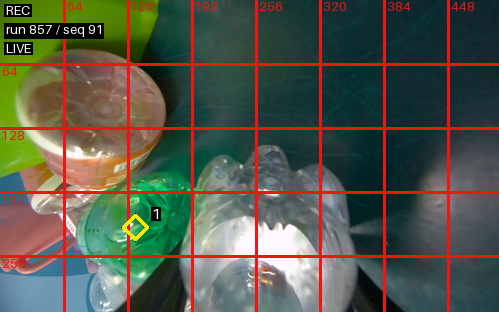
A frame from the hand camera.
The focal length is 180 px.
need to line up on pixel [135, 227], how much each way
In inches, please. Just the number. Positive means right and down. [-2.5, -0.2]
